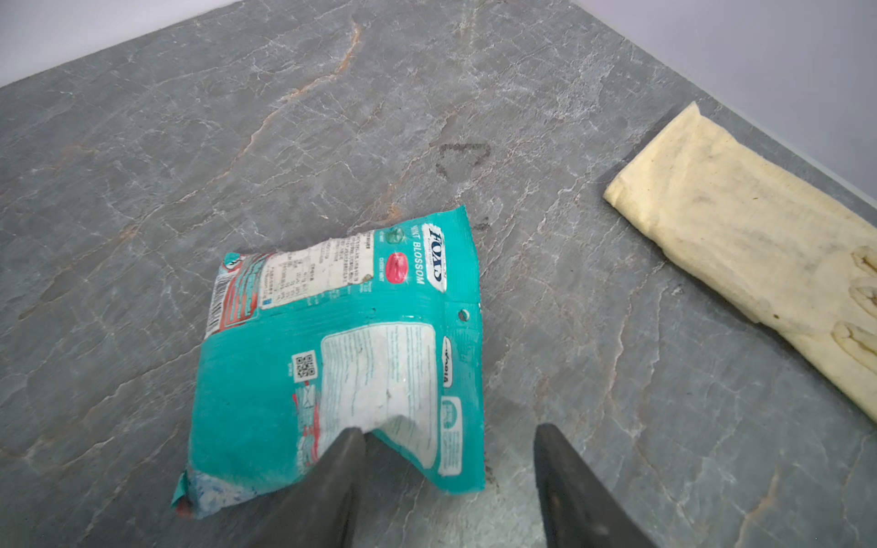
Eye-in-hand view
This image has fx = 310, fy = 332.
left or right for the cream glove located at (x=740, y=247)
right
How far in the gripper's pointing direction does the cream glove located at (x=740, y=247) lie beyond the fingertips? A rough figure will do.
0.13 meters
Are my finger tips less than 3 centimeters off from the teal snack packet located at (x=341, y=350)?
no
